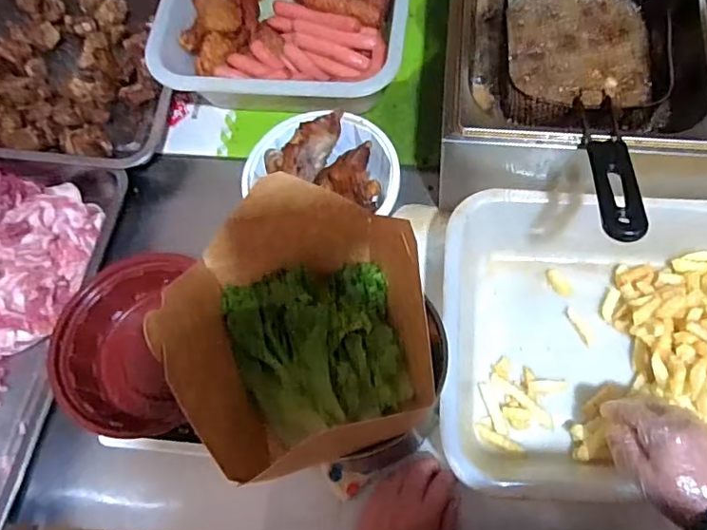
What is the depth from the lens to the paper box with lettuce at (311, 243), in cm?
41.0
